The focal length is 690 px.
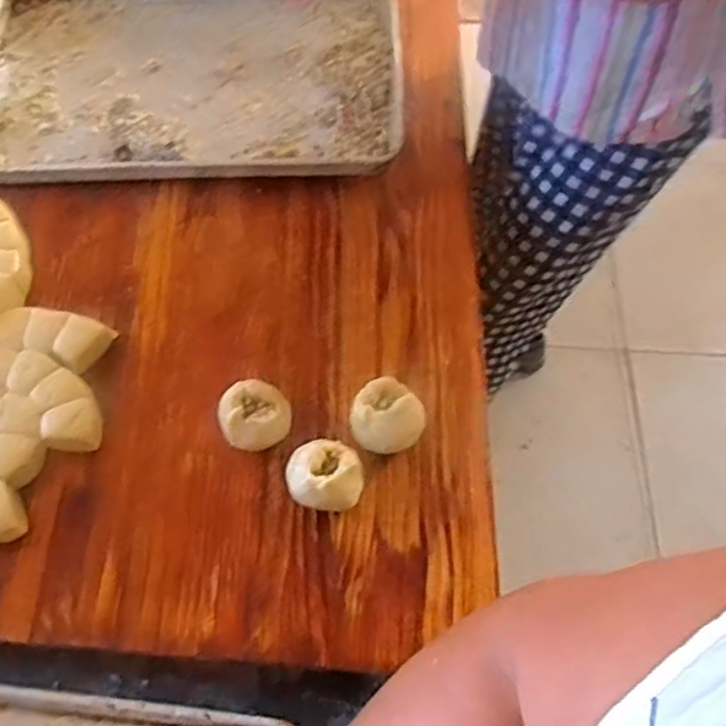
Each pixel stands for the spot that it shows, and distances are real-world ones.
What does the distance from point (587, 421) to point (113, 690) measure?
1.25m

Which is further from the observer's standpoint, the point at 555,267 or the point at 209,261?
the point at 555,267

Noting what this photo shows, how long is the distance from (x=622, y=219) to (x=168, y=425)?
0.65 metres

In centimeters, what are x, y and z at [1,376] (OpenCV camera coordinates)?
(-40.8, 1.6, 72.1)

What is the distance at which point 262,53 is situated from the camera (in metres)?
1.05

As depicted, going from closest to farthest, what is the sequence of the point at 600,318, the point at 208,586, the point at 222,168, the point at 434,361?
the point at 208,586 → the point at 434,361 → the point at 222,168 → the point at 600,318

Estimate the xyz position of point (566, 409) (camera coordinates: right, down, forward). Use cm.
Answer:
(44.2, 11.0, 164.6)

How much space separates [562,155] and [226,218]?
16.83 inches

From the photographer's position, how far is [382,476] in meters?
0.74

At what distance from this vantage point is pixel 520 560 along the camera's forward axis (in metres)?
1.42

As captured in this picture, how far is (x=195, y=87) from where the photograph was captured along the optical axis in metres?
1.01

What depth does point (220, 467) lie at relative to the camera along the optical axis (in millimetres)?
727

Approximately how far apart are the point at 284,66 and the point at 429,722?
3.077ft

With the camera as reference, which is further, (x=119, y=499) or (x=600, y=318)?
(x=600, y=318)

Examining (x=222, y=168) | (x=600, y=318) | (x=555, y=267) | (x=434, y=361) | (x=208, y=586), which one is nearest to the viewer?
(x=208, y=586)

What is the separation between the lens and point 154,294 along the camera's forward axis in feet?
2.71

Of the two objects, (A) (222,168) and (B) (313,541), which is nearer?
(B) (313,541)

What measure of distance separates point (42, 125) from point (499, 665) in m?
0.94

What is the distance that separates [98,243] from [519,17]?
1.876 ft

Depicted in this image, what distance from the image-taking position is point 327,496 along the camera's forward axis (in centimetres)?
66.8

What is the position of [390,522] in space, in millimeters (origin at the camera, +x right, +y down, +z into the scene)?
(22, 165, 713)

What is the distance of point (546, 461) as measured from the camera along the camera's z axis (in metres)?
1.57

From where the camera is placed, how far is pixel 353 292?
0.85m
